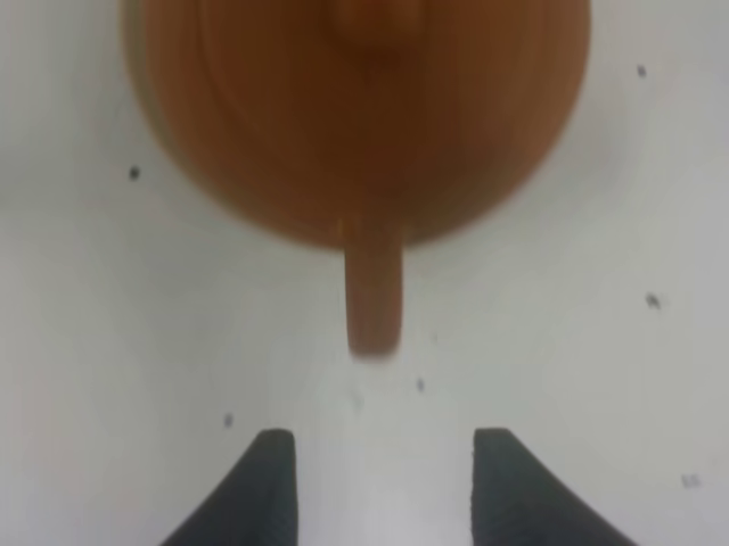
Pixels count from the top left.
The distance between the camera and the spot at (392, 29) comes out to eighteen centimetres.
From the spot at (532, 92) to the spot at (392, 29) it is four centimetres.
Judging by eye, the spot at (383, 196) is twenty centimetres from the camera.
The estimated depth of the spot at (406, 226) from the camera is twenty centimetres.
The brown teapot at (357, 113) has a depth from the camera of nineteen centimetres.
